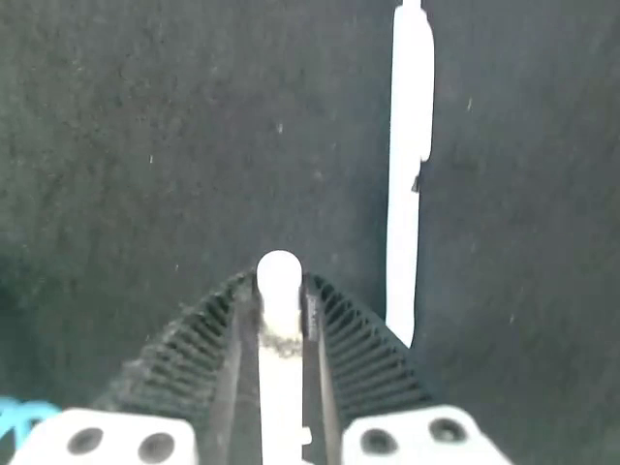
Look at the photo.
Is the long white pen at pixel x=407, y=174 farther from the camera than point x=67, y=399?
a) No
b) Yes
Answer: a
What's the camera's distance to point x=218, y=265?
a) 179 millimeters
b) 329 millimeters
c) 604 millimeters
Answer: a
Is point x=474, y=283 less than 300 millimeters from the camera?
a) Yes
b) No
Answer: a
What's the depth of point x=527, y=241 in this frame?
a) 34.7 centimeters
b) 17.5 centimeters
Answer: b
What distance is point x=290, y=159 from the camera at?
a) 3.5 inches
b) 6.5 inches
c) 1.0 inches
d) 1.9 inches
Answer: b
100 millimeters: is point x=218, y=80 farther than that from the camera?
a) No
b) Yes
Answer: b
